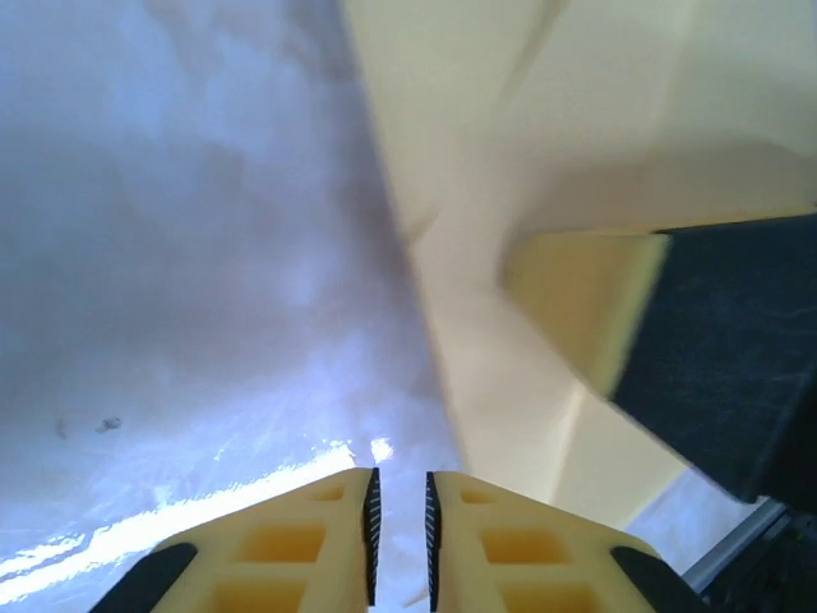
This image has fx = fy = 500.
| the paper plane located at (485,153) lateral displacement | 3.0cm to the right |
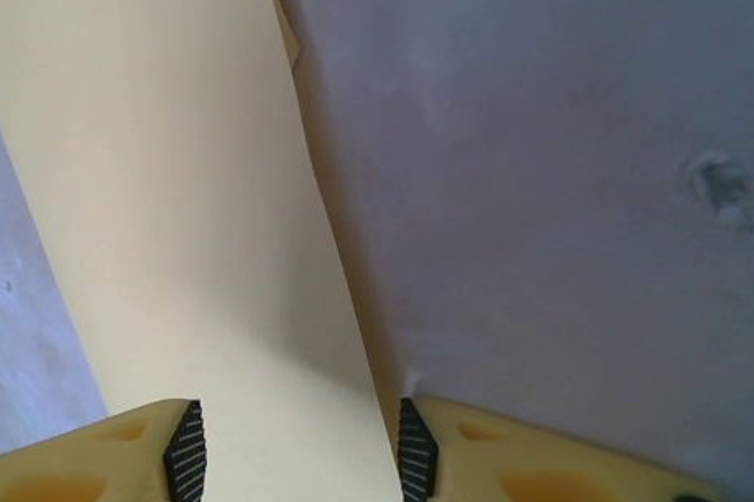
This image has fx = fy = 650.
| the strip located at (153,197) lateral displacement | 2.7cm to the left |
